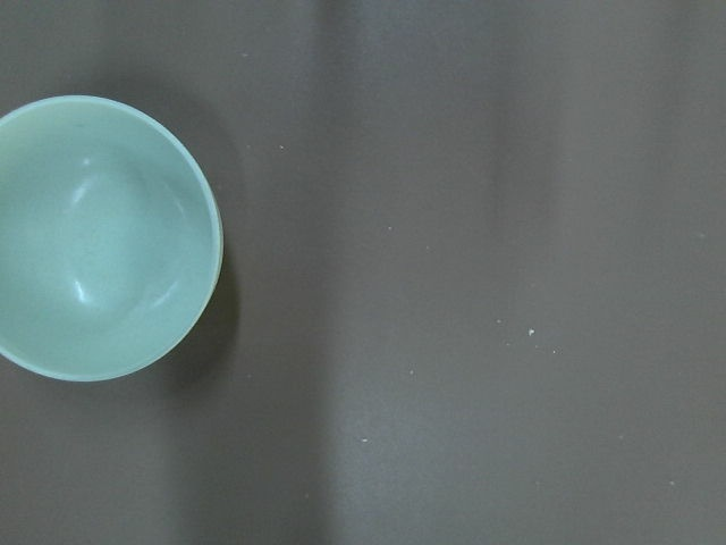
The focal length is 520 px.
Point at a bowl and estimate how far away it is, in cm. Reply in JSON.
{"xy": [111, 226], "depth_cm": 30.3}
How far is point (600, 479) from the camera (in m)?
0.303
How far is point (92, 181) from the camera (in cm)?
30.0
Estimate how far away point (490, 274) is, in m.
0.298
